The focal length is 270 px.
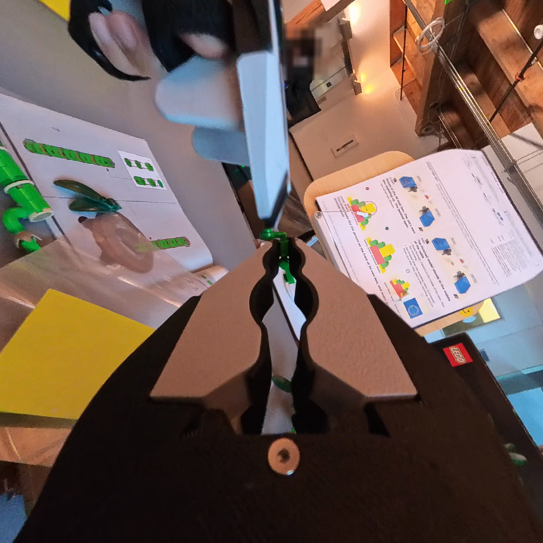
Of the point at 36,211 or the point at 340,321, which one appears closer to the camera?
the point at 340,321

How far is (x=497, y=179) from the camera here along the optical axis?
548mm

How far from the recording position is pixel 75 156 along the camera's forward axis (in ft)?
0.898

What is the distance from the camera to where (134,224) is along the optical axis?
29.9cm

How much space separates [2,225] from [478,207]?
65.0 cm

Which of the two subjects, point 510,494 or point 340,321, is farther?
point 340,321

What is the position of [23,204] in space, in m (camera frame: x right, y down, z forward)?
(-0.176, -0.049, 0.206)

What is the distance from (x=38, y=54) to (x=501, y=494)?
45.3 cm

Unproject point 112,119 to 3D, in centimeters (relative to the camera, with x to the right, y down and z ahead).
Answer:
(-19.3, -18.8, 34.5)

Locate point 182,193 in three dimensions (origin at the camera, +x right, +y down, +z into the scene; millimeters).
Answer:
(-128, -115, 404)

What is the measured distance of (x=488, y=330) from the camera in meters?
3.784

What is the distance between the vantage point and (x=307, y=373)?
2.81 inches

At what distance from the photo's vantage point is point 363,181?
51.3cm

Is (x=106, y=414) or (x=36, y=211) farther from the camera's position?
(x=36, y=211)

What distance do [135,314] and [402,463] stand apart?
0.821ft

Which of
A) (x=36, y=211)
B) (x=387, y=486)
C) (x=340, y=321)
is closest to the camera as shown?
(x=387, y=486)

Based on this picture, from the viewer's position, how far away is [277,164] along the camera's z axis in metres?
0.122

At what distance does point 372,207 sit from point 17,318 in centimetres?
49.8

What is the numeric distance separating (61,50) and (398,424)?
468mm

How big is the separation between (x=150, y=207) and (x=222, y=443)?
0.329 meters

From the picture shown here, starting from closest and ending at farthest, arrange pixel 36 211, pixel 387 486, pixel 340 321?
pixel 387 486 < pixel 340 321 < pixel 36 211

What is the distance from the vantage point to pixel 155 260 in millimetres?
299

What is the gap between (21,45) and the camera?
277 millimetres
